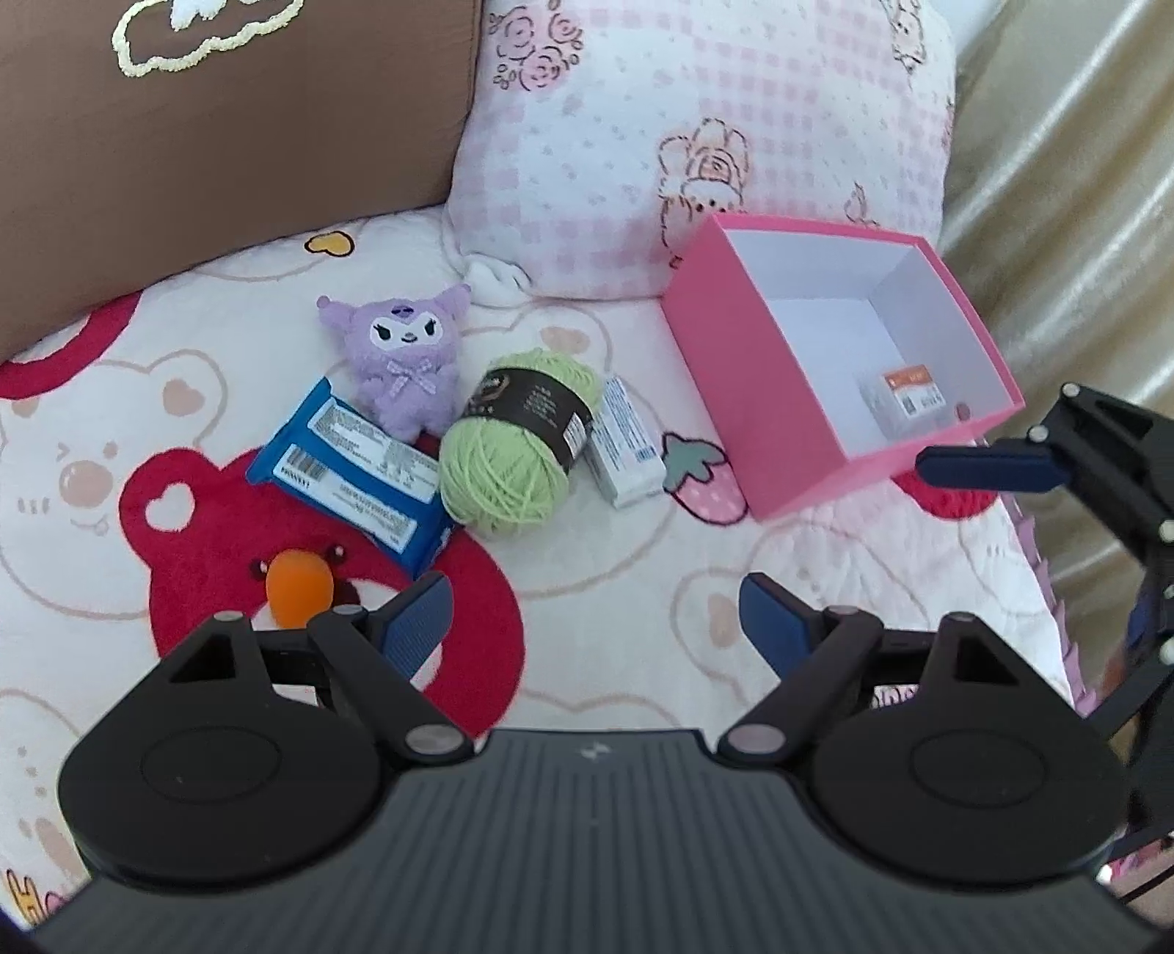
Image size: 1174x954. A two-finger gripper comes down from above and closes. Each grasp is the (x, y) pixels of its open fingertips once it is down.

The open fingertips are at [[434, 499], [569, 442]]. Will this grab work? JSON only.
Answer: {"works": false, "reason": "finger_hits_object"}

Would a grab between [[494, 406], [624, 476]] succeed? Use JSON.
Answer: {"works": false, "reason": "finger_hits_object"}

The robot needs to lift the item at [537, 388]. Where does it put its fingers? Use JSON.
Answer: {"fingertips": [[453, 404], [588, 468]]}

